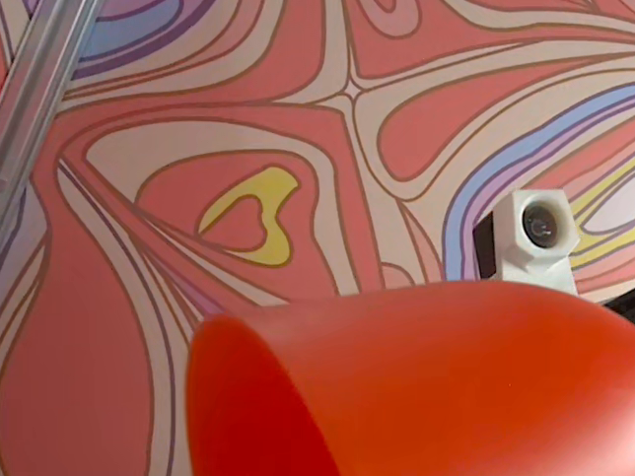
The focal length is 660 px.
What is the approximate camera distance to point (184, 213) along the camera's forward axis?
28.86 inches

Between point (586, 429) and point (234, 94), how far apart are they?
0.660 metres

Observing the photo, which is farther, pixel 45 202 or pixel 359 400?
pixel 45 202

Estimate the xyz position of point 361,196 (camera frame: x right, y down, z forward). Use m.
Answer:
(0.050, -0.038, 0.708)

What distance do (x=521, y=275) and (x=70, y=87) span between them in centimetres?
57.9

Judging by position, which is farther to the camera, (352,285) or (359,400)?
(352,285)

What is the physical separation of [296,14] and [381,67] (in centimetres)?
9.4

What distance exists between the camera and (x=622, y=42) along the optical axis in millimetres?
679

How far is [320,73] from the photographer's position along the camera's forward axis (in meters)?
0.720

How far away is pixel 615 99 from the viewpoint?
676 mm

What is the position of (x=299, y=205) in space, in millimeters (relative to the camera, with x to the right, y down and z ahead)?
(-12, -28, 717)

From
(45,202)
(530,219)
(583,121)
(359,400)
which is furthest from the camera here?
(45,202)

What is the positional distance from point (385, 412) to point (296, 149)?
0.639 m

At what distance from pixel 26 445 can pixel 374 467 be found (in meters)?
0.742

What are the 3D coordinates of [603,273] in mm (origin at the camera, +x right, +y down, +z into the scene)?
(308, 32, 670)

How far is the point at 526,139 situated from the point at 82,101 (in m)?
0.440

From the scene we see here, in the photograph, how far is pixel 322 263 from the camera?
0.711m

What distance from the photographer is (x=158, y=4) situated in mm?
748

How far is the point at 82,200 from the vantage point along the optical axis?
748 mm

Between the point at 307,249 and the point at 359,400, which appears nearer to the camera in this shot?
the point at 359,400

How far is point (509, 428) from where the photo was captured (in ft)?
0.314

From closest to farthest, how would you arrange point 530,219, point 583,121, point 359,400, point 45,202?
point 359,400 < point 530,219 < point 583,121 < point 45,202

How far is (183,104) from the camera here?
739 mm
